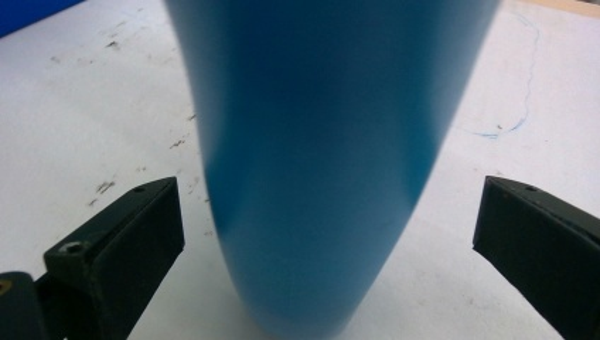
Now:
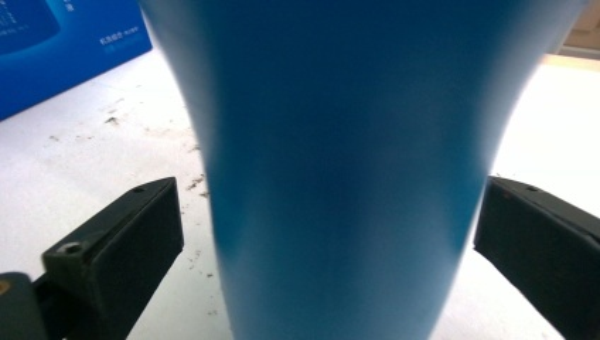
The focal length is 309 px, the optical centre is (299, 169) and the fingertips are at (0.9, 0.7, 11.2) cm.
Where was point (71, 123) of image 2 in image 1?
[72, 45]
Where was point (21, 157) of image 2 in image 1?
[23, 77]
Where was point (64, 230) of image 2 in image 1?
[71, 150]
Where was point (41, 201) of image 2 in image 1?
[46, 122]
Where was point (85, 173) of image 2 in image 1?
[88, 97]
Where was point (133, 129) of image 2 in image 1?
[135, 56]
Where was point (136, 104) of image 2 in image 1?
[138, 29]
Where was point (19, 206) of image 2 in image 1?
[25, 125]
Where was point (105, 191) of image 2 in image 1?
[108, 117]
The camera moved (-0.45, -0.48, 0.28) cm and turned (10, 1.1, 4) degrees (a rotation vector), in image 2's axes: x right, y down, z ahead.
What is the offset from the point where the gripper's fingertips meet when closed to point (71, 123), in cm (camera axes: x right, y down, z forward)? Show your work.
Match in image 1: (72, 45)
Lens distortion: small
With the camera's turn undone = (72, 45) rotated by (-10, -1.1, -4) degrees = (68, 118)
Parallax in y = 118 - 123 = -5 px, too small to triangulate
Depth ~ 25.0 cm
Right of the camera ~ -18.7 cm
Down from the camera ~ -3.7 cm
From the fingertips = (right, down, depth) - fingertips = (-18.7, -3.7, 25.0) - (0.9, 0.7, 11.2) = (-19.6, -4.4, 13.8) cm
Between the fingers? no
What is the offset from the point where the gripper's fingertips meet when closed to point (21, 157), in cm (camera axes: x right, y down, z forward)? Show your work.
Match in image 1: (23, 77)
Lens distortion: small
With the camera's turn undone = (23, 77) rotated by (-10, -1.1, -4) degrees = (17, 151)
Parallax in y = 151 - 157 = -6 px, too small to triangulate
Depth ~ 21.9 cm
Right of the camera ~ -19.9 cm
Down from the camera ~ -0.8 cm
From the fingertips = (right, down, depth) - fingertips = (-19.9, -0.8, 21.9) - (0.9, 0.7, 11.2) = (-20.8, -1.5, 10.7) cm
Between the fingers? no
